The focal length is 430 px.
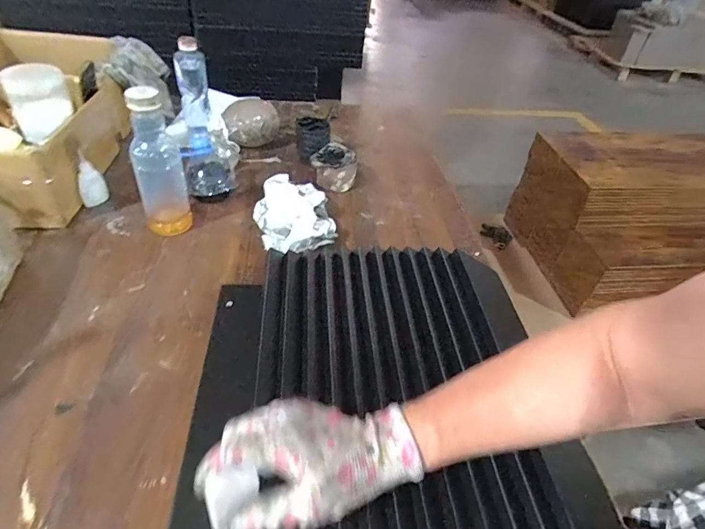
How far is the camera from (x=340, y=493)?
0.29 meters

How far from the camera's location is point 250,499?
0.968 feet

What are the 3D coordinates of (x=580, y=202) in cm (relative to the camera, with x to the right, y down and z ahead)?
(73.4, -20.0, 139.9)

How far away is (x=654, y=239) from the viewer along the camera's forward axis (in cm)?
140.2

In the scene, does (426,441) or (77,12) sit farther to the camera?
(77,12)

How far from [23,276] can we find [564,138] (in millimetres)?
1607

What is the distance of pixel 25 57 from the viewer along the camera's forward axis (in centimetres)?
91.7

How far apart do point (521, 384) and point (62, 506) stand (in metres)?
0.40

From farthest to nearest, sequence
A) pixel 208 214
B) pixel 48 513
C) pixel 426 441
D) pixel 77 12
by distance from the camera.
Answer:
pixel 77 12 → pixel 208 214 → pixel 48 513 → pixel 426 441

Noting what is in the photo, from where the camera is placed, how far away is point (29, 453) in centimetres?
40.2

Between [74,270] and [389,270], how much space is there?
42.4 centimetres

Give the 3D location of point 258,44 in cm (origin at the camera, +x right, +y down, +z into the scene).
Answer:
(-30.1, -70.3, 138.8)

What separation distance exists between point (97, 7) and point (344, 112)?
2.676ft

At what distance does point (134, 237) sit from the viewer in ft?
2.09

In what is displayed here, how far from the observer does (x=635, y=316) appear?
0.980ft

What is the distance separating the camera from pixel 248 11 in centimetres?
127.2

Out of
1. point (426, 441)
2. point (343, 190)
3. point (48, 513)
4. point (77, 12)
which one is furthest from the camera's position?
point (77, 12)

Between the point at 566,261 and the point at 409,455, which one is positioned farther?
the point at 566,261

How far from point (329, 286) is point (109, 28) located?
1225 mm

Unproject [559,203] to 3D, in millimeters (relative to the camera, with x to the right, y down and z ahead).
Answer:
(689, -201, 1446)

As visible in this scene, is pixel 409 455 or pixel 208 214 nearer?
pixel 409 455

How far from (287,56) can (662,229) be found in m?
1.33

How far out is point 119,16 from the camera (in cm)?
124.6
